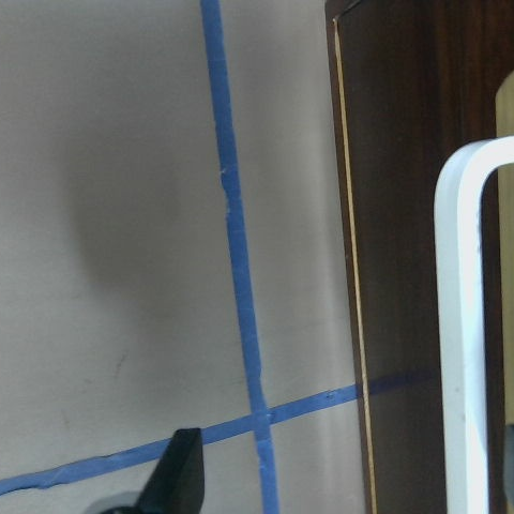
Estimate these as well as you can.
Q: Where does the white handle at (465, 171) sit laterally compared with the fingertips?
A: 2.9 centimetres to the right or so.
